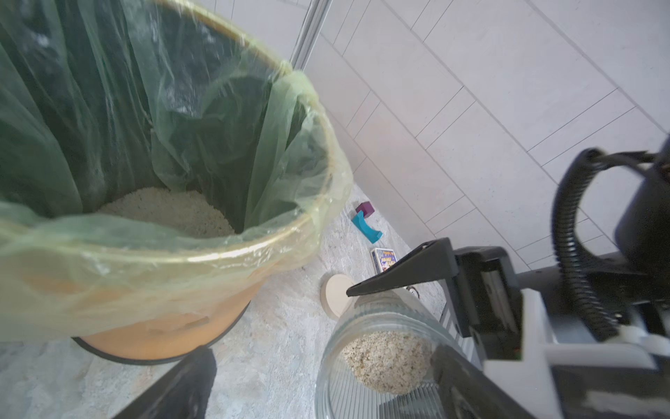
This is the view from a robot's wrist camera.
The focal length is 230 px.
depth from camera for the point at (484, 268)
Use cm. 14.8 centimeters
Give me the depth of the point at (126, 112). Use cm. 22.3 centimeters
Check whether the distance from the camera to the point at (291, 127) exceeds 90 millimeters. Yep
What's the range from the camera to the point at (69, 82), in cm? 17.7 centimeters
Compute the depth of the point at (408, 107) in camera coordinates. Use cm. 56.0 centimeters
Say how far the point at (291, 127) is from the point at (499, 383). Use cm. 21.4 centimeters
